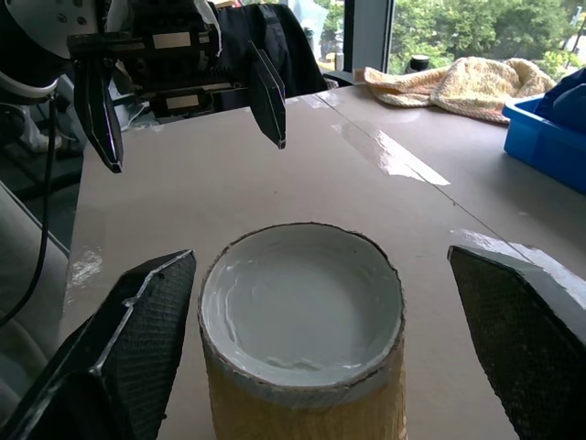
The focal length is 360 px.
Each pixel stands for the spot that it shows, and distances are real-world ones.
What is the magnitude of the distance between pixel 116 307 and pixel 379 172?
41.7 centimetres

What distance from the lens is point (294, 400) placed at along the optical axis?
0.255 ft

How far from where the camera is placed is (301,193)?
0.420 meters

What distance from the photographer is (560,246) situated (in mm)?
329

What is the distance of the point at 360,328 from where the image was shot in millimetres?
87

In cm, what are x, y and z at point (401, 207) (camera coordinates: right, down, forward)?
(12.2, -1.4, 39.2)

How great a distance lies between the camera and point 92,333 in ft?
0.200

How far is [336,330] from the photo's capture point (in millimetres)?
88

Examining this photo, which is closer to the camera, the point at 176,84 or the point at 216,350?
the point at 216,350

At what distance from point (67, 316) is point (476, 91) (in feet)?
2.179

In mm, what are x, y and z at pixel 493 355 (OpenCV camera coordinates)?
(44, 29, 78)

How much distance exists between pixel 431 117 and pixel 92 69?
1.686 feet

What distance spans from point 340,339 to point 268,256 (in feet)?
0.111

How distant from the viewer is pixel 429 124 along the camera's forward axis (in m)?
0.550

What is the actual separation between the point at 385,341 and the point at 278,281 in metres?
0.033

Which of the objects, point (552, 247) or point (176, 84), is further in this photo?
point (552, 247)

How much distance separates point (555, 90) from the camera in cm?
43.8

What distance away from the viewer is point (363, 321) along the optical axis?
8.9cm

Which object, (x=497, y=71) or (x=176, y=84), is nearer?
(x=176, y=84)

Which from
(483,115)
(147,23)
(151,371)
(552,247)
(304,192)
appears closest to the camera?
(151,371)

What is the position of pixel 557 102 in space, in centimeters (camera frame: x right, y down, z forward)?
(31.6, -13.9, 42.2)

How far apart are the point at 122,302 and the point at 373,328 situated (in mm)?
56

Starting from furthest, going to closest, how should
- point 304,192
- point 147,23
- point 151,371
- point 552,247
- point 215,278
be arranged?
point 304,192, point 552,247, point 147,23, point 215,278, point 151,371
